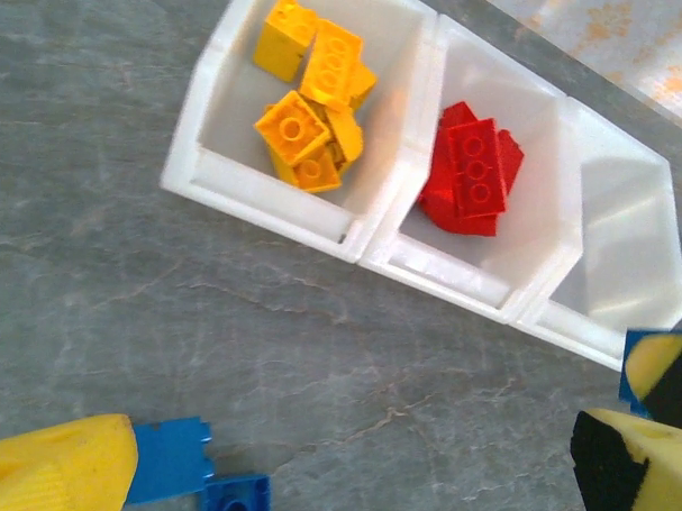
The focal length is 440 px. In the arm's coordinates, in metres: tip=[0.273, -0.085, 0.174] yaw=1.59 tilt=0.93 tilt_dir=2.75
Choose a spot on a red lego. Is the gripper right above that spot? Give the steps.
Red lego: pixel (480, 190)
Where the gripper would land: (210, 440)
Gap right in the picture: about 0.157 m
Gap up in the picture: about 0.162 m
Picture right, in the arm's axes = (cos(yaw), sin(yaw)) = (cos(1.59), sin(1.59)) = (-0.019, 1.000)
Picture up, in the arm's axes = (-sin(yaw), cos(yaw)) = (-1.000, -0.019)
Move = gap right * picture right + gap up * picture up = 0.157 * (-0.019, 1.000) + 0.162 * (-1.000, -0.019) = (-0.165, 0.154) m
New position = tip + move = (0.273, -0.085) + (-0.165, 0.154) = (0.108, 0.069) m
Length of the move = sqrt((-0.165)^2 + 0.154^2) = 0.226 m
Lined up (within 0.02 m)? 0.226 >= 0.02, so no
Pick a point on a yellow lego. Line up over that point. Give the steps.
Yellow lego: pixel (290, 25)
Where the gripper would land: (210, 440)
Gap right in the picture: about 0.017 m
Gap up in the picture: about 0.258 m
Picture right, in the arm's axes = (cos(yaw), sin(yaw)) = (cos(1.59), sin(1.59)) = (-0.019, 1.000)
Picture up, in the arm's axes = (-sin(yaw), cos(yaw)) = (-1.000, -0.019)
Move = gap right * picture right + gap up * picture up = 0.017 * (-0.019, 1.000) + 0.258 * (-1.000, -0.019) = (-0.258, 0.012) m
New position = tip + move = (0.273, -0.085) + (-0.258, 0.012) = (0.015, -0.073) m
Length of the move = sqrt((-0.258)^2 + 0.012^2) = 0.258 m
Lined up to begin with (within 0.02 m)? 0.258 >= 0.02, so no
